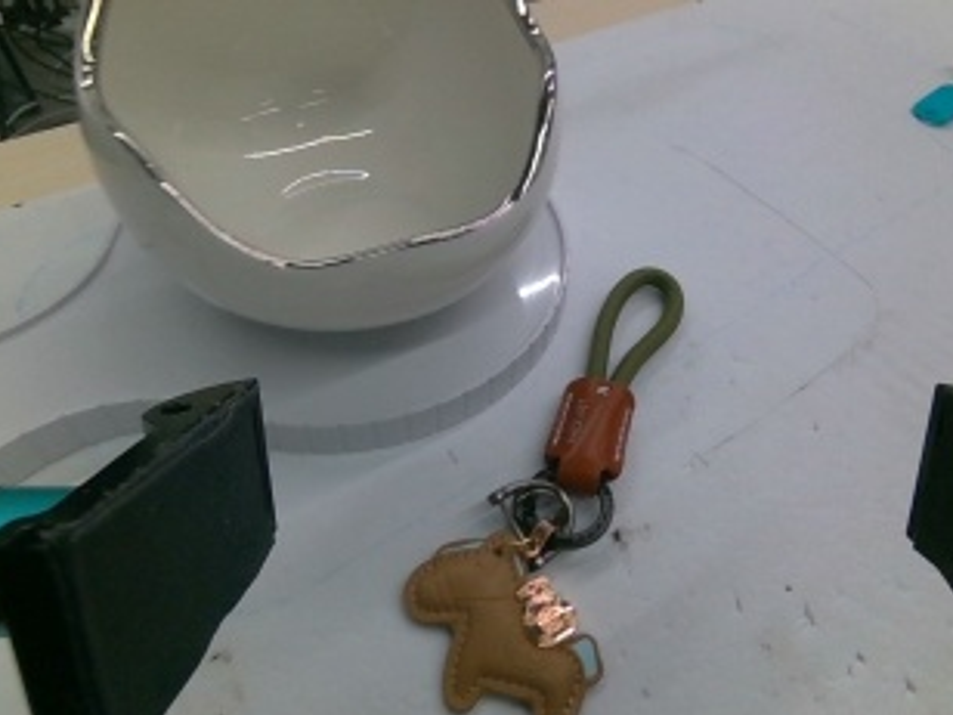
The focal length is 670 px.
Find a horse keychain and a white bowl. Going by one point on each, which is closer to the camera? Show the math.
Horse keychain: pixel (512, 617), depth ≈ 17.9 cm
White bowl: pixel (317, 153), depth ≈ 24.0 cm
Depths: 17.9 < 24.0
Answer: horse keychain
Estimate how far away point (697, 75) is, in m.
0.373
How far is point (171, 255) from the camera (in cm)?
17.5
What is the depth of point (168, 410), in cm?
8.2
